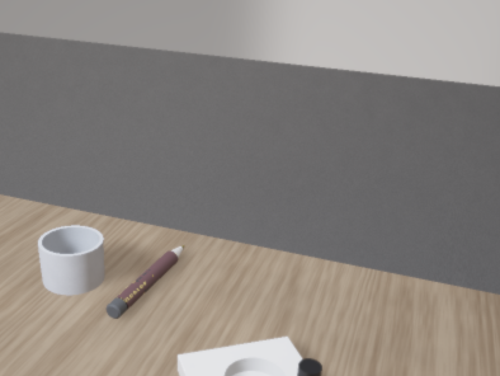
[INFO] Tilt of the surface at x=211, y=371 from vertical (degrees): 90 deg
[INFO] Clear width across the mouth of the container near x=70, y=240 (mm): 34 millimetres
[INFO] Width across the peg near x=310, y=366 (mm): 10 millimetres
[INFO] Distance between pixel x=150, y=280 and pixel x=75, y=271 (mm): 44 millimetres
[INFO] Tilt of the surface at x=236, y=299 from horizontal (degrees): 0 deg
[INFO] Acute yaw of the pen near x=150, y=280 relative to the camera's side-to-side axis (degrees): 68 deg
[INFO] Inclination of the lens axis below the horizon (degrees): 23 deg
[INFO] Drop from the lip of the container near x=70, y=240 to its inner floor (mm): 23 millimetres
